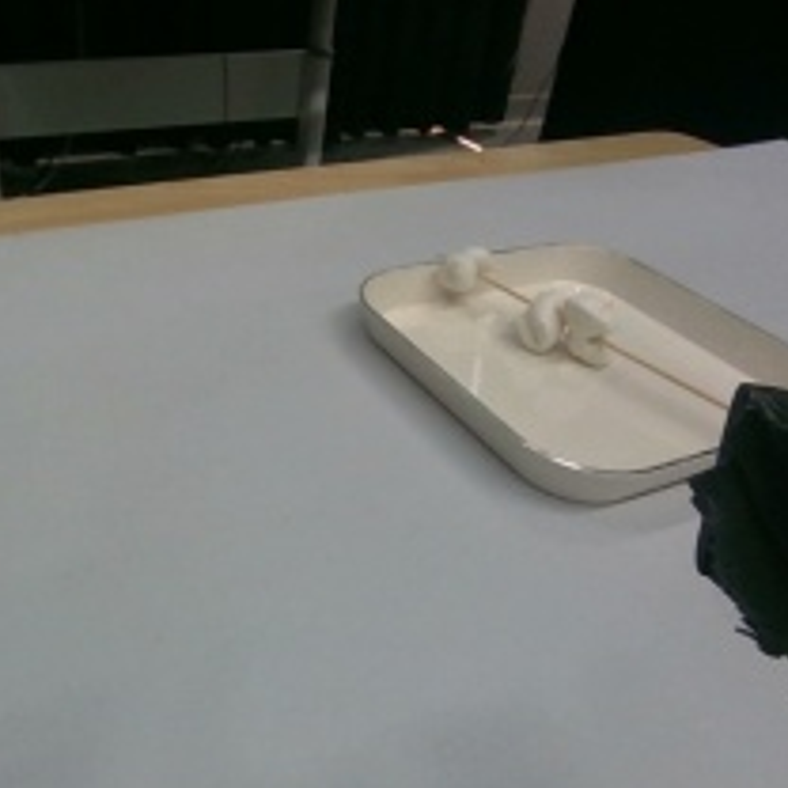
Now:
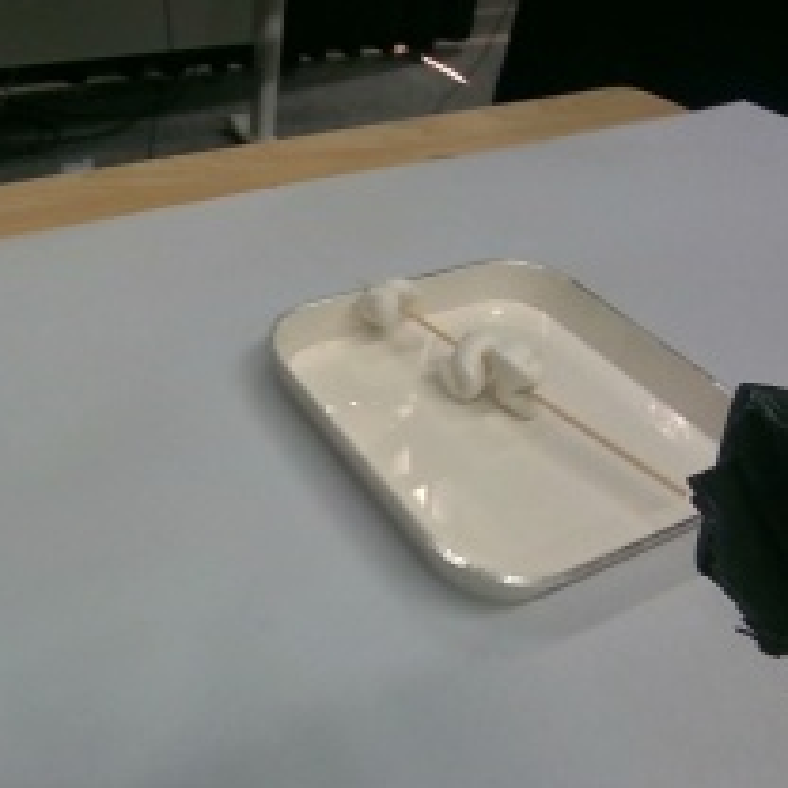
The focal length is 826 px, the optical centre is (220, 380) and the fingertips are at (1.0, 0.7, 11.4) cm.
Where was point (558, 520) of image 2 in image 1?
[638, 444]
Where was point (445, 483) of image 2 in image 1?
[529, 414]
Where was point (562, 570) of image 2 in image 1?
[650, 466]
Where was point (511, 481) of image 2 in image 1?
[590, 413]
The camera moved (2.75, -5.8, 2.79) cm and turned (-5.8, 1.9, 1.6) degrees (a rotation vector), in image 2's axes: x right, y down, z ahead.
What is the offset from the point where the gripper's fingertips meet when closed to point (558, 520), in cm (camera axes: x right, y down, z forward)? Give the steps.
Match in image 1: (638, 444)
Lens distortion: small
Corrected for the turn = (638, 444) rotated by (5.8, -1.9, -1.6) degrees = (604, 349)
Disparity in y = 349 - 520 = -171 px
Pixels from centre = 349 - 380 = -31 px
Depth = (focal length * move down - pixels from centre * move ahead) / disparity = (826 * (-5.8) - (-31) * 2.79) / (-171) = (-4790.8 - (-86.49)) / (-171) = -4704.31 / (-171) = 27.5 cm
Right of the camera = (x - centre x) * depth / focal length = (558 - 220) * 27.5 / 826 = 11.3 cm
Down from the camera = (y - centre y) * depth / focal length = (520 - 380) * 27.5 / 826 = 4.7 cm
Offset = (right, down, depth) - fingertips = (11.3, 4.7, 27.5) - (1.0, 0.7, 11.4) = (10.3, 4.0, 16.1) cm
Would the fingertips close on that exact spot? no
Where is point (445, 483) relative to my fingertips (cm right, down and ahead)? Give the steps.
Match in image 1: (529, 414)
Lens distortion: small
Corrected for the turn = (529, 414) rotated by (5.8, -1.9, -1.6) degrees = (498, 322)
Disparity in y = 322 - 483 = -161 px
Pixels from centre = 322 - 380 = -58 px
Depth = (focal length * move down - pixels from centre * move ahead) / disparity = (826 * (-5.8) - (-58) * 2.79) / (-161) = (-4790.8 - (-161.82)) / (-161) = -4628.98 / (-161) = 28.8 cm
Right of the camera = (x - centre x) * depth / focal length = (445 - 220) * 28.8 / 826 = 7.8 cm
Down from the camera = (y - centre y) * depth / focal length = (483 - 380) * 28.8 / 826 = 3.6 cm
Offset = (right, down, depth) - fingertips = (7.8, 3.6, 28.8) - (1.0, 0.7, 11.4) = (6.8, 2.9, 17.4) cm
Would the fingertips close on that exact spot? no
